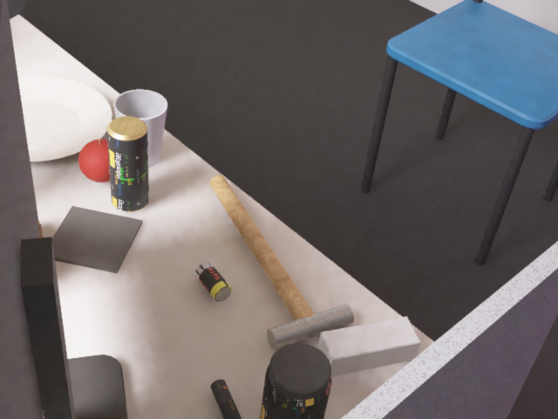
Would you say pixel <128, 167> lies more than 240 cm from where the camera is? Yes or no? no
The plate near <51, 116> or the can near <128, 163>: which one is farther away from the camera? plate
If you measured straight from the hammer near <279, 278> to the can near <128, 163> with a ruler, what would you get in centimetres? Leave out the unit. 25.6
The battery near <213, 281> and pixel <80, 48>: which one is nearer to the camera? battery near <213, 281>
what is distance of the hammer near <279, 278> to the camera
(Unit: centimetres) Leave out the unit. 103.2
